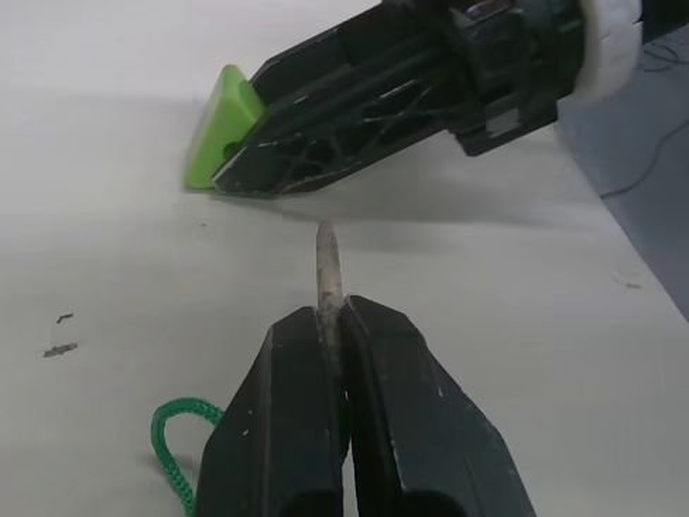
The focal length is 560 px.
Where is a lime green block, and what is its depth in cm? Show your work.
Location: (233, 109)
Edges: (200, 189), (246, 81)
Size in pixels = √((246 - 200)² + (189 - 81)²) = 117 px
Physical size ≈ 3.6 cm
Distance = focal length × physical size / size in pixels = 560 × 3.6 / 117 = 17.2 cm
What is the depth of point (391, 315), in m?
0.09
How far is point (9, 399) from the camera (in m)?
0.12
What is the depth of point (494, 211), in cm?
18.3
